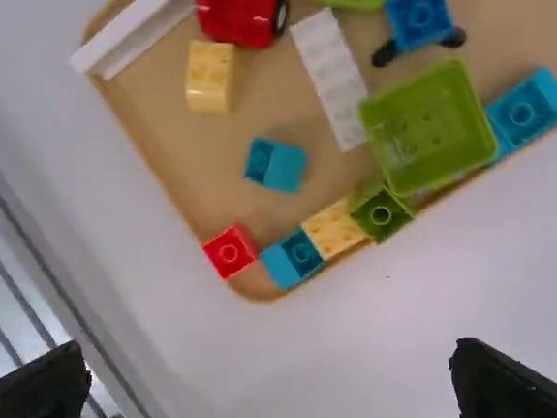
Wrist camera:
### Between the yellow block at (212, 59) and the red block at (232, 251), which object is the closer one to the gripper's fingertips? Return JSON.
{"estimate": "red block"}

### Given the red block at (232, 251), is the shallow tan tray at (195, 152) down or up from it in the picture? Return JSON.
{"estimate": "up"}

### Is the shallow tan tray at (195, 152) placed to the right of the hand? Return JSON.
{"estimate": false}

